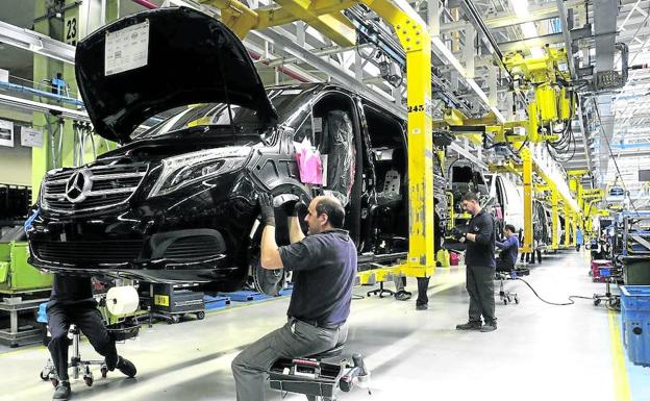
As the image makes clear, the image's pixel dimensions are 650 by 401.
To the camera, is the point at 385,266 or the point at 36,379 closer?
the point at 36,379

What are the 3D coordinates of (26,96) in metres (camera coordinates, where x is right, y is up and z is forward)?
(-3.87, 1.35, 6.69)

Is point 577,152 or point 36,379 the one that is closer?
point 36,379

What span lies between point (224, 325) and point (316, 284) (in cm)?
406

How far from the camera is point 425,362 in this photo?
4.48 m

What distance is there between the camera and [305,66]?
9.73 meters

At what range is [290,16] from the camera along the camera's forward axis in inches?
194

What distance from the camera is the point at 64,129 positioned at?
19.6 ft

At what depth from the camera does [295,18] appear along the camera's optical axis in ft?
16.0

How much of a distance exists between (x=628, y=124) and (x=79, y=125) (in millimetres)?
17353

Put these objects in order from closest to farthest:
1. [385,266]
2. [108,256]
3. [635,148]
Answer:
[108,256] → [385,266] → [635,148]

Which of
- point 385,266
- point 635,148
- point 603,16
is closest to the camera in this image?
point 385,266

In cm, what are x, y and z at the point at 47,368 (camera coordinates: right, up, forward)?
(-218, -132, 405)

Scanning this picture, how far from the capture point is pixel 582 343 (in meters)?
5.23

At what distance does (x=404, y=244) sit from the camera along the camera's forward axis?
5484 millimetres

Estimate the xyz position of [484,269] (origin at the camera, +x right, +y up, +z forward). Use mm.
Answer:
(1864, -801, 6012)

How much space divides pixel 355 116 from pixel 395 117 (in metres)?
1.33

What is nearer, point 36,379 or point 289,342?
point 289,342

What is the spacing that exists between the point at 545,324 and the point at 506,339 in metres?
1.13

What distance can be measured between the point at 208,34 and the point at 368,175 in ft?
6.53

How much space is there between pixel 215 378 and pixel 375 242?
1.89 metres

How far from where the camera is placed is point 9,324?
19.6 feet

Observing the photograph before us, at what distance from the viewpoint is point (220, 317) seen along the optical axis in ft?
23.1
